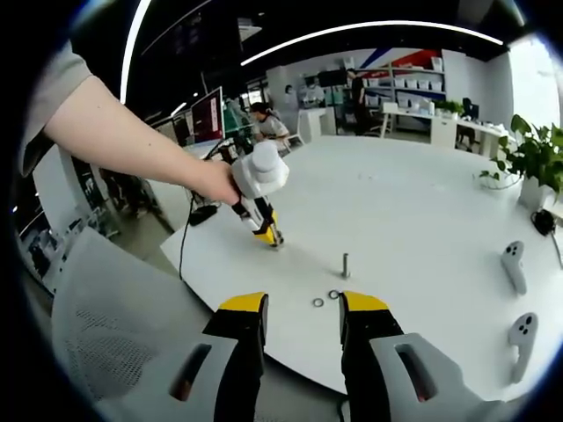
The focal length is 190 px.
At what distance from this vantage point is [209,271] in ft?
1.202

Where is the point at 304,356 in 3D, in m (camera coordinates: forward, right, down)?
(0.200, 0.012, 0.200)

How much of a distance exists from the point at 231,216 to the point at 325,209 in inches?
10.93

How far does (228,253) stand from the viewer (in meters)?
0.406

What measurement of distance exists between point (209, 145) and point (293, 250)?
0.647 metres

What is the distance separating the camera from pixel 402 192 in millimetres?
487

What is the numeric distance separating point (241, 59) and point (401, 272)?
18.257 ft

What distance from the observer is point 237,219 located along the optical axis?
0.523 metres

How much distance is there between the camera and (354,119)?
374.0cm

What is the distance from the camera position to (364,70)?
3894 millimetres

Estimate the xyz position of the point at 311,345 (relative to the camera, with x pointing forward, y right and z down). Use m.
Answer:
(0.213, 0.023, 0.189)

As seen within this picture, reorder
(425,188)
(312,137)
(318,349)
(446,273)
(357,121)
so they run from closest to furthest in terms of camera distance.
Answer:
(318,349) < (446,273) < (425,188) < (312,137) < (357,121)

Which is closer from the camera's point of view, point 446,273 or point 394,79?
point 446,273

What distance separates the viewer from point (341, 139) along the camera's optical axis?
107.3 cm

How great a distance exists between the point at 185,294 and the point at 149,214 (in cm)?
328.7

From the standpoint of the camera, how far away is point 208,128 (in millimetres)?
714

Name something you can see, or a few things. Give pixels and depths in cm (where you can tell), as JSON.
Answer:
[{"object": "potted plant", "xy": [532, 158]}, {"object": "grey mesh chair", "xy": [114, 343]}, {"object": "upright stud", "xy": [346, 265], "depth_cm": 28.2}]

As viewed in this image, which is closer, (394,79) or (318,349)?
(318,349)
